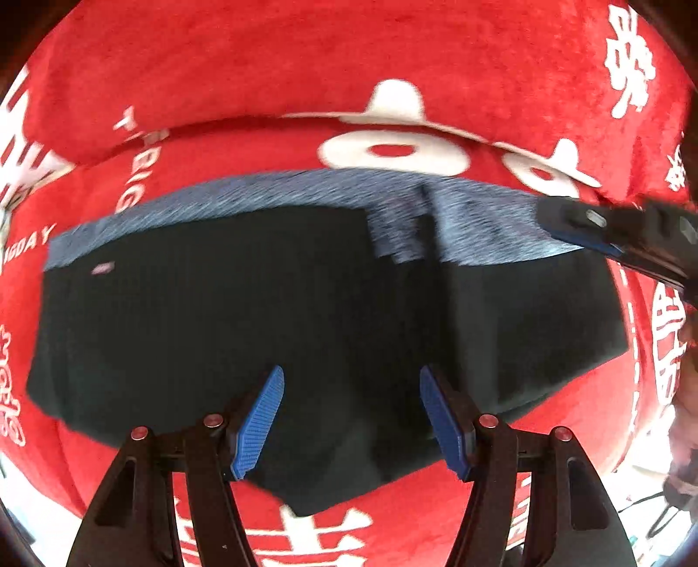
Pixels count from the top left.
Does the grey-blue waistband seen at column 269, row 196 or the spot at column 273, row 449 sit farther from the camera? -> The grey-blue waistband seen at column 269, row 196 is further.
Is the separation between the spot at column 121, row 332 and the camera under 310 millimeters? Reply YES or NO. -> YES
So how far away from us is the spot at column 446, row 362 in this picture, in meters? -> That's 0.14 meters.
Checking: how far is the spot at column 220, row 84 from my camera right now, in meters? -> The depth is 0.16 meters.
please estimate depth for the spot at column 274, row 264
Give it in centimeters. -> Estimated at 16 centimeters.
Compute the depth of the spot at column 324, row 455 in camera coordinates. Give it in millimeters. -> It's about 134 millimeters away.
